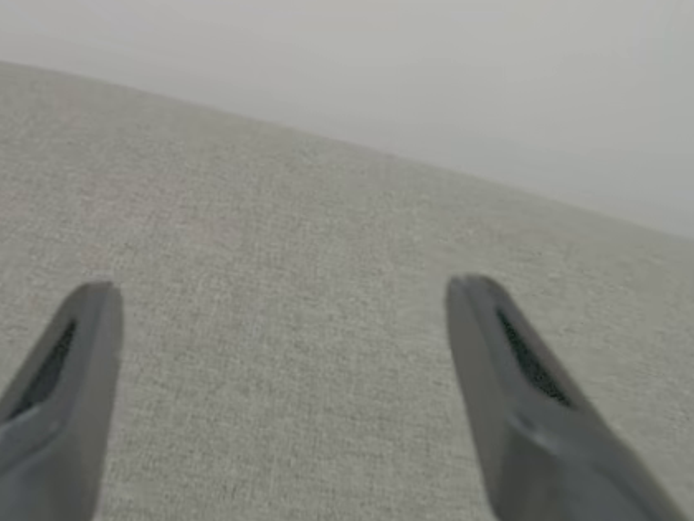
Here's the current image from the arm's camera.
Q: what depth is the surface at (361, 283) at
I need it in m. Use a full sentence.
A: The depth of the surface at (361, 283) is 0.353 metres.
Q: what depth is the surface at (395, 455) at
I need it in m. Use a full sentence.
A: The depth of the surface at (395, 455) is 0.283 metres.
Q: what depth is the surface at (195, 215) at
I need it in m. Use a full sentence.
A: The depth of the surface at (195, 215) is 0.370 metres.
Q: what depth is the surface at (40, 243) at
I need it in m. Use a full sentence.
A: The depth of the surface at (40, 243) is 0.328 metres.
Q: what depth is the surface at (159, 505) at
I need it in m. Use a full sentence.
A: The depth of the surface at (159, 505) is 0.247 metres.
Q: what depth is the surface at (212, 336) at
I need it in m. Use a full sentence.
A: The depth of the surface at (212, 336) is 0.306 metres.
